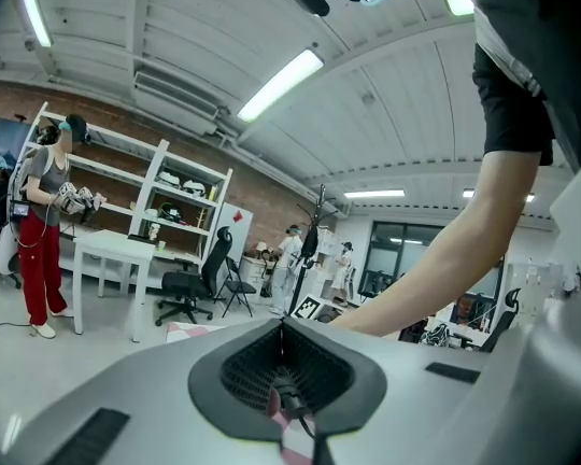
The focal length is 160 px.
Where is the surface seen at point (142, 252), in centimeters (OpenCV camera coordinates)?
(-118.7, 15.5, 102.0)

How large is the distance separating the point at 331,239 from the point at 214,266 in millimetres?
3928

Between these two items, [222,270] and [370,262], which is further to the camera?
[370,262]

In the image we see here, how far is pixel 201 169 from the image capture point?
204.0 cm

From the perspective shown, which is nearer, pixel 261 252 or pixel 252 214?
pixel 252 214

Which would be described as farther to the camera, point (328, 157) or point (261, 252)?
point (261, 252)

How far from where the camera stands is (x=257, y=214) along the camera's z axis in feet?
11.346

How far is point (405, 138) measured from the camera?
1868 millimetres

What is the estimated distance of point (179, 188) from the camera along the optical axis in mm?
1996

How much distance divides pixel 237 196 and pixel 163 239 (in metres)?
1.591

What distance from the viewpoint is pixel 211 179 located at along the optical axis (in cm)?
244.1

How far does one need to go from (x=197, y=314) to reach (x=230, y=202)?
2.091m

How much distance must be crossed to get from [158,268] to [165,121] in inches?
97.20

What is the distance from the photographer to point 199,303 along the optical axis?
2052 mm

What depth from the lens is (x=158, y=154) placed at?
5.281 ft

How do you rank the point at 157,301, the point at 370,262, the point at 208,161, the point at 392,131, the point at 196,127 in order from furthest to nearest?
the point at 370,262 > the point at 208,161 > the point at 196,127 > the point at 392,131 > the point at 157,301

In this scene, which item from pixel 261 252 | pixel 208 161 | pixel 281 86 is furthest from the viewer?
pixel 261 252

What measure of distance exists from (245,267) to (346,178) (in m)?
2.703

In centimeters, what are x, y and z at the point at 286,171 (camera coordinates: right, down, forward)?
(-8.6, -151.0, 390.2)

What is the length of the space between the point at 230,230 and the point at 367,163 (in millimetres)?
2679

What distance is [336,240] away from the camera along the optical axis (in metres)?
5.147

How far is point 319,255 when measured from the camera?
486.7cm

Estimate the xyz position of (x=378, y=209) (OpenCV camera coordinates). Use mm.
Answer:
(2592, -691, 4508)
